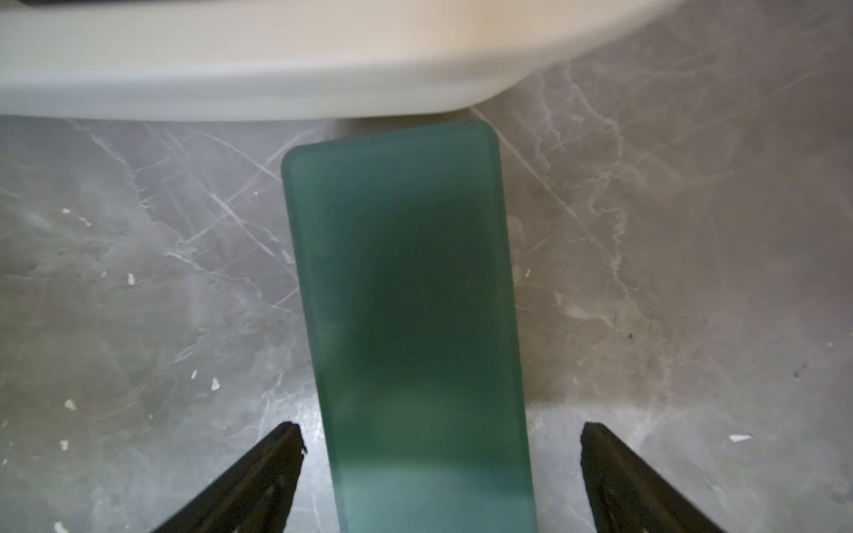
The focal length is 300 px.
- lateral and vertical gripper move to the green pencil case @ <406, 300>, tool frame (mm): left 9, up 34
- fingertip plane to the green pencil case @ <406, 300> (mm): 22
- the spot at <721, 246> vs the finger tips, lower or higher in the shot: higher
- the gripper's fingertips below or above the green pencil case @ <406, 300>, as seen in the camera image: below
